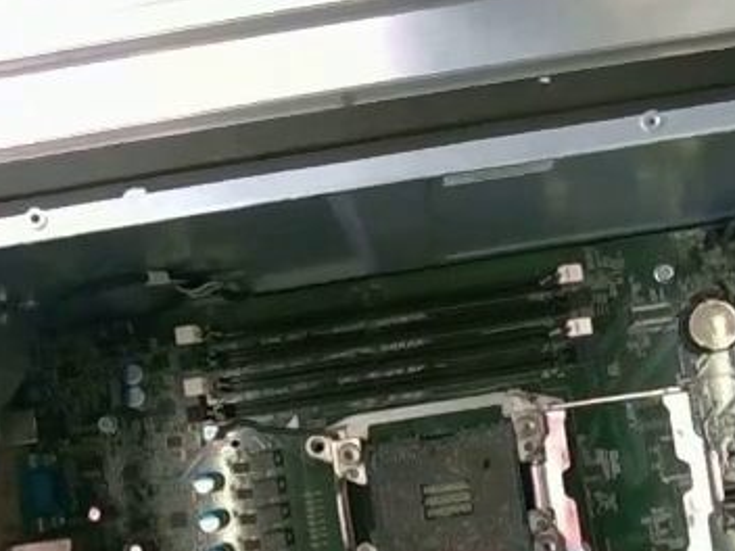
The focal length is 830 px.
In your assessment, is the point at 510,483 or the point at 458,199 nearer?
the point at 458,199

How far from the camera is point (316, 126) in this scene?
0.618 feet

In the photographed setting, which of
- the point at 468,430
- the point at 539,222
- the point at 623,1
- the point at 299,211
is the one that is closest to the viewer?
the point at 299,211

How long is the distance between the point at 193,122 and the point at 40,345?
0.379 ft

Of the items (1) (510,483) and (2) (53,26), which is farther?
(2) (53,26)

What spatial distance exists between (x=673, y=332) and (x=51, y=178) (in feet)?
0.768

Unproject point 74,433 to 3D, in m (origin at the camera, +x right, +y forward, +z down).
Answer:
(-0.116, 0.332, 0.063)

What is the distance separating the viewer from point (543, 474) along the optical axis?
306mm

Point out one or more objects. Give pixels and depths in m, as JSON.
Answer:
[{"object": "cpu cover", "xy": [696, 476], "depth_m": 0.309}]

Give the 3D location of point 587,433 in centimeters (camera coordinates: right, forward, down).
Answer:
(8.6, 31.5, 6.2)

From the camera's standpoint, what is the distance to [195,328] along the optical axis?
321mm

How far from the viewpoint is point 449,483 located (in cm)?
31.4

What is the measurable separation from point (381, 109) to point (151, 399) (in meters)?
0.190

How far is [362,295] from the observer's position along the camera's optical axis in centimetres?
33.1

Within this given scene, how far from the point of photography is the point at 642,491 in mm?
310

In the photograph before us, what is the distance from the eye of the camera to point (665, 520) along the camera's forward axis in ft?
1.008

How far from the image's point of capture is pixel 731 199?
0.295 meters

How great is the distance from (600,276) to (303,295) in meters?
0.118
